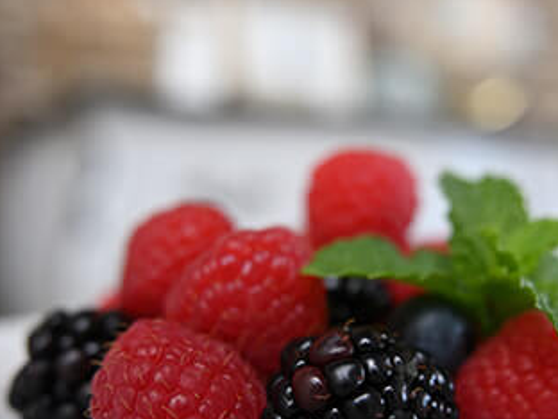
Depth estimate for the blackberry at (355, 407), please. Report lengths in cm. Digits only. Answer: 12
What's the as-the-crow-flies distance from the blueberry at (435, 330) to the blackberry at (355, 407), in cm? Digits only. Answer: 3
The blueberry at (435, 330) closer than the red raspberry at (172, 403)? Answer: No.
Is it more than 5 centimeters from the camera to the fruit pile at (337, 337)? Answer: Yes.
